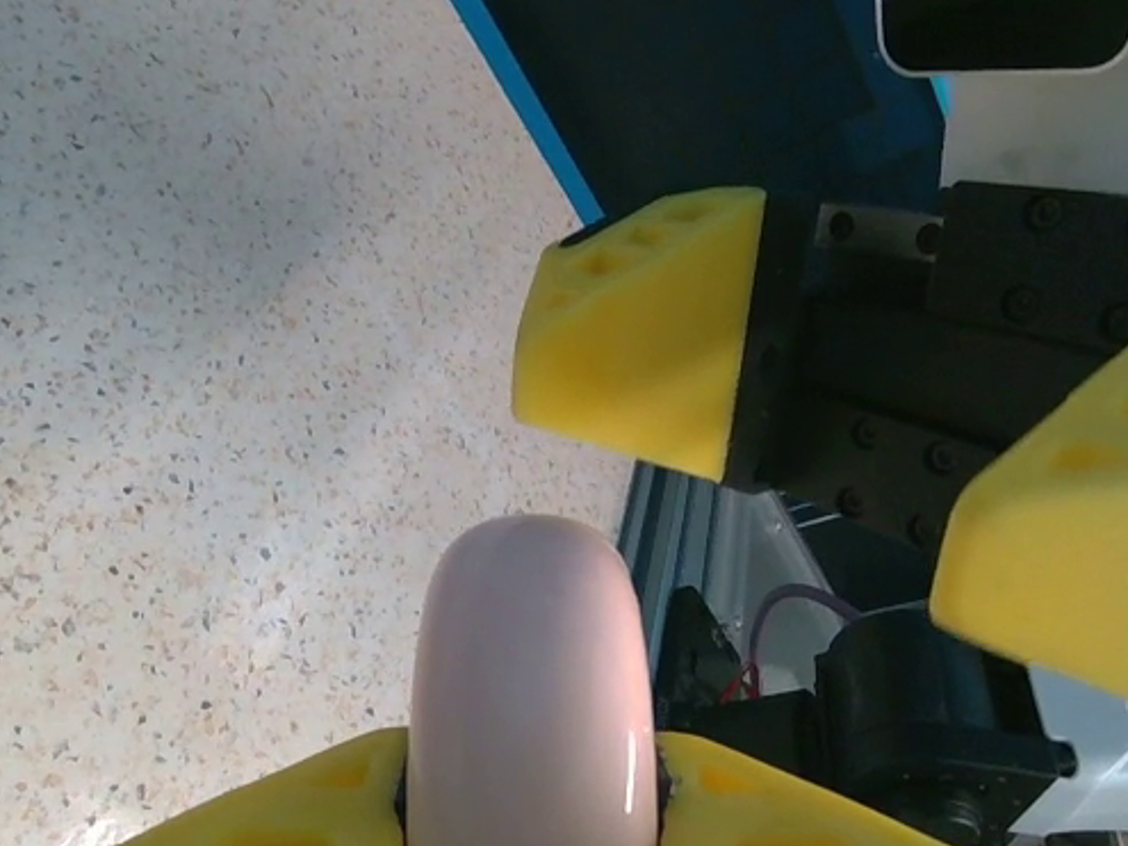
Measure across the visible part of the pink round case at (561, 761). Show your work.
Physical size ≈ 2.0 cm
Edges: (406, 761), (657, 761)
Size in the image = 657 - 406 = 251 px
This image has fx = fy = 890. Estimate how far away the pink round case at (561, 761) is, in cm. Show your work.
Depth = focal length * physical size / size in the image = 890 * 2.0 / 251 = 7.1 cm
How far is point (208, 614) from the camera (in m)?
0.227
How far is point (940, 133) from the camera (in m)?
0.511
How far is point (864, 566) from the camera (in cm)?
70.7
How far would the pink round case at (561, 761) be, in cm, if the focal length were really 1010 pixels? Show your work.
Depth = focal length * physical size / size in the image = 1010 * 2.0 / 251 = 8.0 cm
